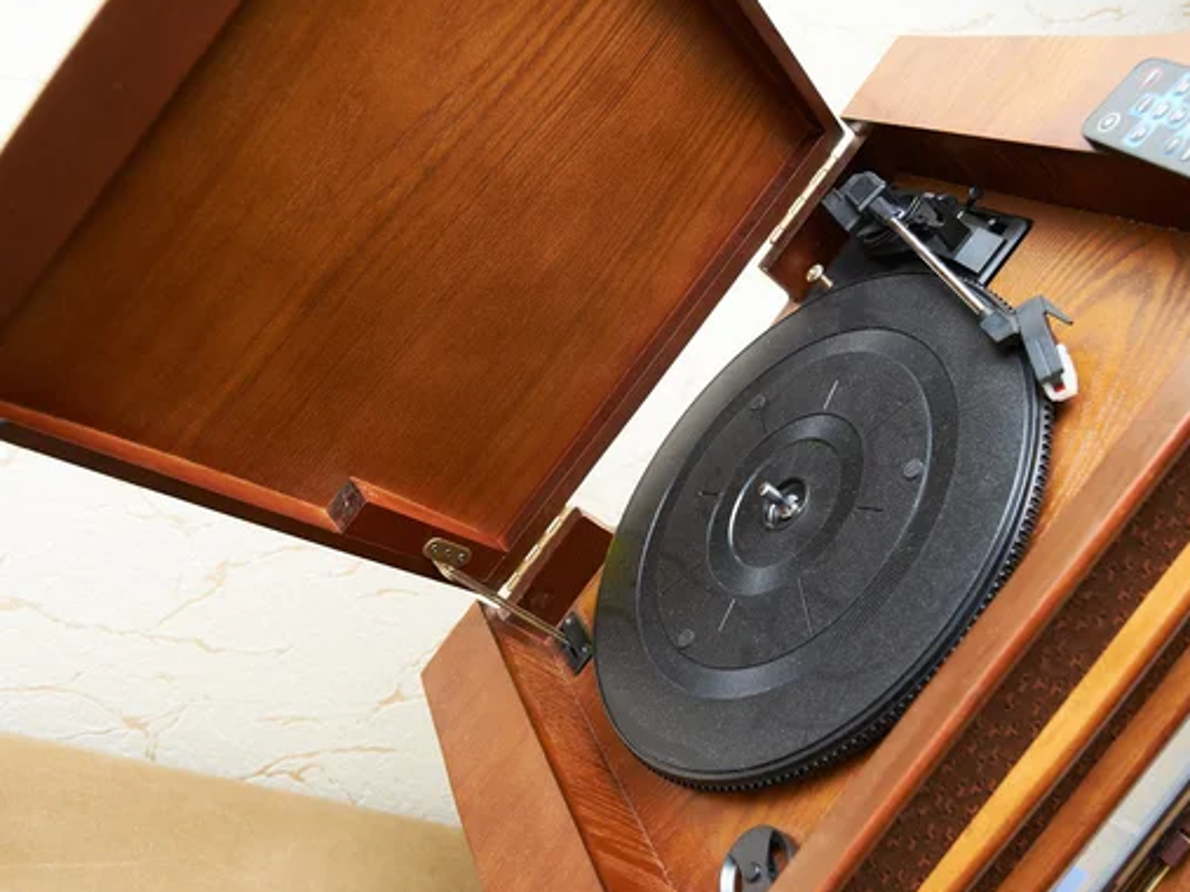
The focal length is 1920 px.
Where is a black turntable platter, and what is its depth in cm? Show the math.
Position in the image: (817, 534)
Opposite edges: (653, 768), (972, 318)
Span in pixels = √((972 - 653)² + (768 - 318)²) = 552 px
Actual span ≈ 18.7 cm
Depth = focal length × actual span / span in pixels = 1920 × 18.7 / 552 = 65.0 cm
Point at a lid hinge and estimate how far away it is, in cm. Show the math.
Position in the image: (496, 599)
Opposite edges: (426, 545), (590, 656)
Span in pixels = √((590 - 426)² + (656 - 545)²) = 198 px
Actual span ≈ 7.7 cm
Depth = focal length × actual span / span in pixels = 1920 × 7.7 / 198 = 74.7 cm
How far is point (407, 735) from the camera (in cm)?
96.7
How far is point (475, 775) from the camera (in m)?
0.712
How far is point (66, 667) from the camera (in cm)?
90.1
